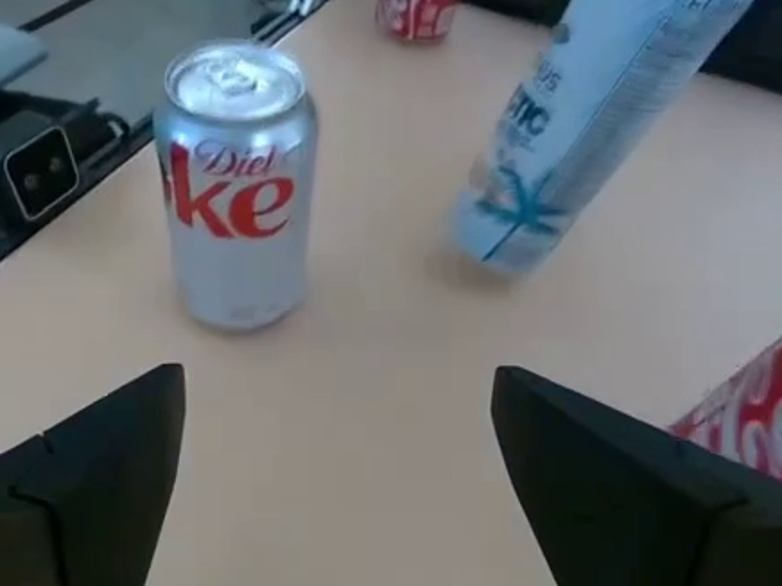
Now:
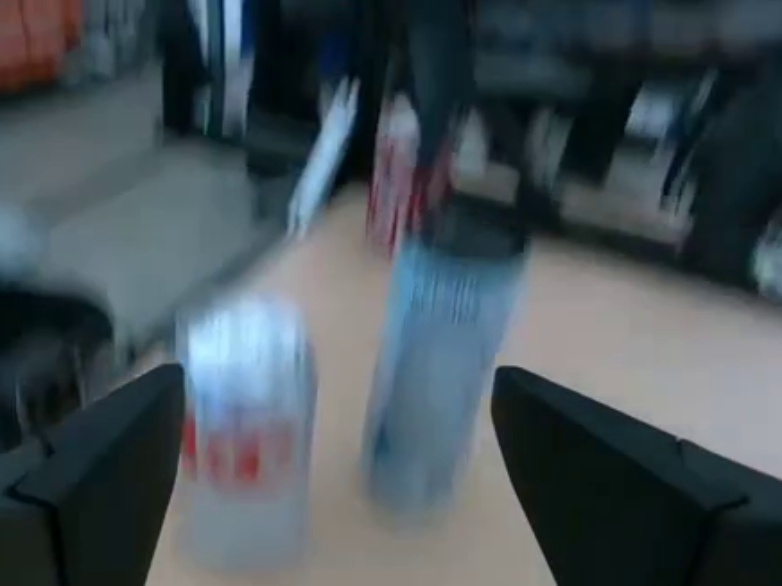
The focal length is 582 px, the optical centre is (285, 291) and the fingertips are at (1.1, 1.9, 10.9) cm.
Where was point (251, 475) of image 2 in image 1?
[250, 226]
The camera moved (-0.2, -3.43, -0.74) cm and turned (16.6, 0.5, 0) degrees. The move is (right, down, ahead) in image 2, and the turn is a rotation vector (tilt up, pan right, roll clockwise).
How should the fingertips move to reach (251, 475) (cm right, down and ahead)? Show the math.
In image 1: (250, 226)
Lens distortion: small
With the camera's turn undone = (250, 226) rotated by (-16.6, -0.5, 0) degrees = (244, 396)
Disparity in y = 396 - 475 = -79 px
Pixels from centre = 396 - 291 = 105 px
Depth = (focal length × move down - pixels from centre × move ahead) / disparity = (582 × (-3.43) - 105 × (-0.74)) / (-79) = (-1996.26 - (-77.7)) / (-79) = -1918.56 / (-79) = 24.3 cm
Right of the camera = (x - centre x) × depth / focal length = (251 - 285) × 24.3 / 582 = -1.4 cm
Down from the camera = (y - centre y) × depth / focal length = (475 - 291) × 24.3 / 582 = 7.7 cm
Offset = (right, down, depth) - fingertips = (-1.4, 7.7, 24.3) - (1.1, 1.9, 10.9) = (-2.5, 5.8, 13.4) cm
Would the fingertips close on that exact spot? no
